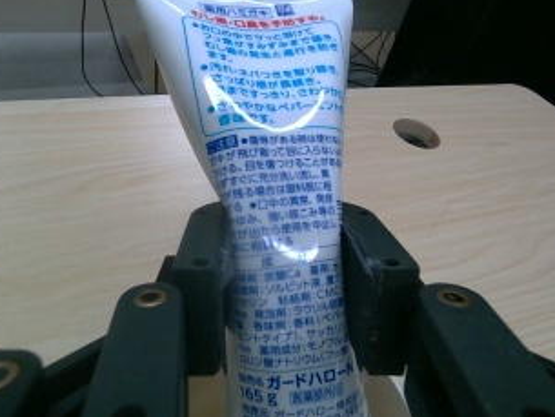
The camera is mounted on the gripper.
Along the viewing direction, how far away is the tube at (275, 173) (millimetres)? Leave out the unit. 89
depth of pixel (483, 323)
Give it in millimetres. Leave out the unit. 67
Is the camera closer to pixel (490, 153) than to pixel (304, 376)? no
